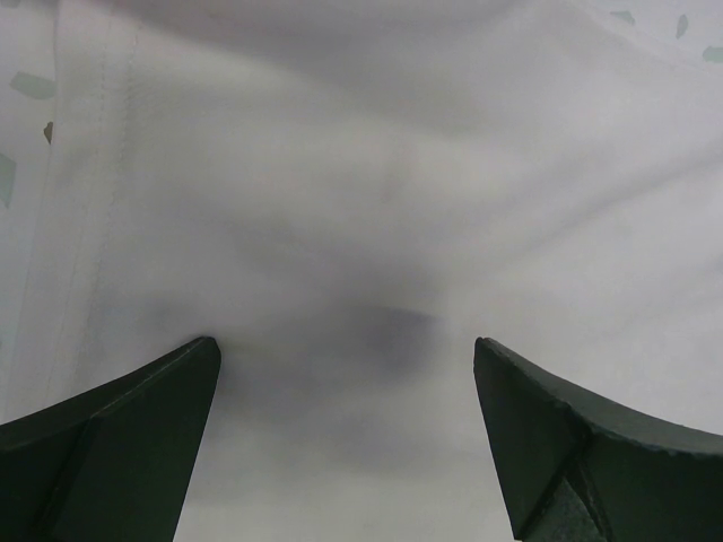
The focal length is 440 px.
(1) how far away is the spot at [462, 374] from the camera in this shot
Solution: roughly 178 millimeters
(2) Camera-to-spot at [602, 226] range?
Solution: roughly 180 millimeters
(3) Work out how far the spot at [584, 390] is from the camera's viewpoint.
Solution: roughly 97 millimeters
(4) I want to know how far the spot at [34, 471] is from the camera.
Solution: roughly 65 millimeters
